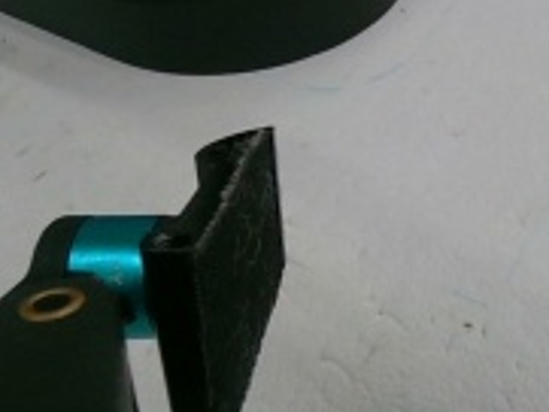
farther from camera: the spot at pixel <453, 143> than the spot at pixel <292, 62>? Yes or no?
Answer: no
farther from camera: the spot at pixel <319, 262> than the spot at pixel <307, 28>? Yes or no?
Answer: no
Let me know whether the spot at pixel <210, 19> is farther from the camera than 4 inches. Yes or no?
Answer: yes
Tell me the distance from the camera to the spot at pixel <453, 137>. A rough figure will do. Reply in plain English.
Answer: About 8 inches from the camera.
please estimate depth for the spot at pixel <168, 104>
A rough figure will do. Reply in plain English.
Answer: Somewhere near 10 inches.
